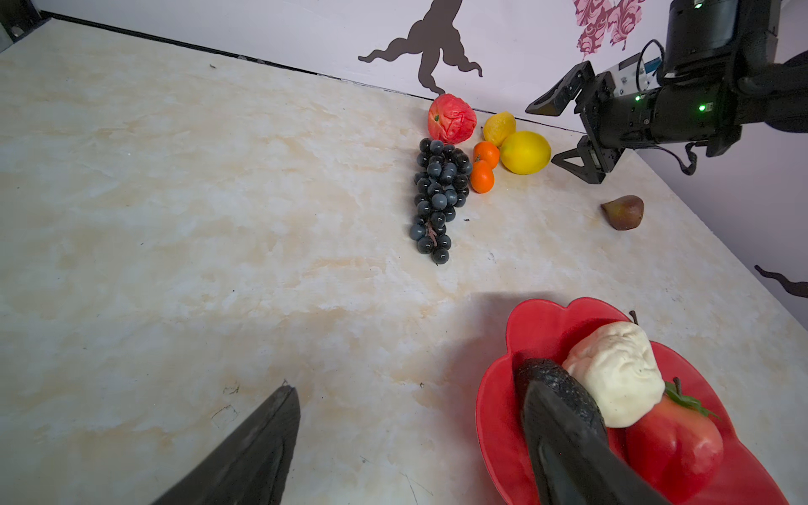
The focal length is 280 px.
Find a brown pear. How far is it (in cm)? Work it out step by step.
Pixel: (623, 212)
Edge pixels: (619, 198), (630, 229)
Span in pixels = √((630 − 619)² + (229 − 198)²) = 33 px
Actual span ≈ 4.9 cm
Distance = focal length × actual span / span in pixels = 280 × 4.9 / 33 = 41.6 cm
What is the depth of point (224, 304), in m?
0.231
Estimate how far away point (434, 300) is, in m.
0.289
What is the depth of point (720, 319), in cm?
41.0
